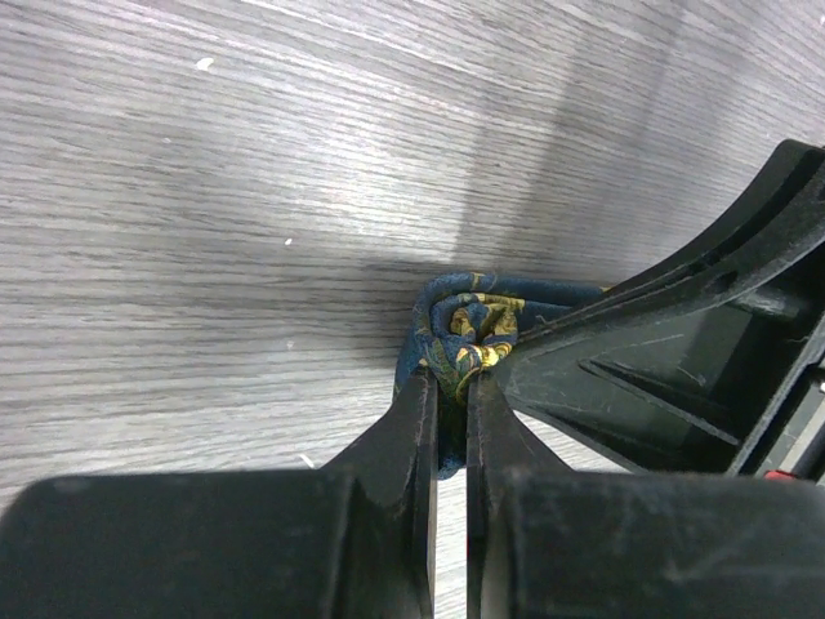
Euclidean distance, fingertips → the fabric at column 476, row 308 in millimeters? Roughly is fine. 25 millimetres
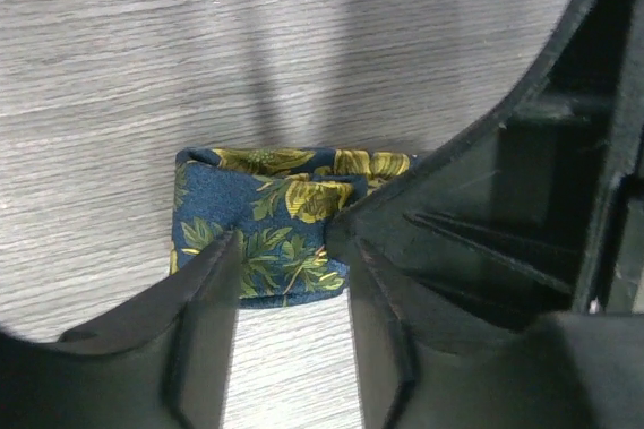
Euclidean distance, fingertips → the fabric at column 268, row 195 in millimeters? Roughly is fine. 17 millimetres
